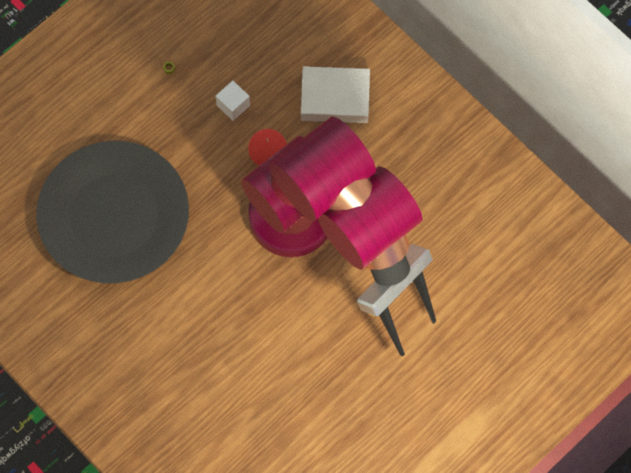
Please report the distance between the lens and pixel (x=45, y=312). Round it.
~11 feet

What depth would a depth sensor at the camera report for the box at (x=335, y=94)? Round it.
~11 feet

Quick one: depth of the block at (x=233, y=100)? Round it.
~11 feet

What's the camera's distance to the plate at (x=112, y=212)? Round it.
~11 feet

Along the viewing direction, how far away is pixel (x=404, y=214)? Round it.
~10 feet

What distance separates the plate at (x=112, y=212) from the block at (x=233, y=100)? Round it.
~1 foot

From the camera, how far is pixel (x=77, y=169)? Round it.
~11 feet

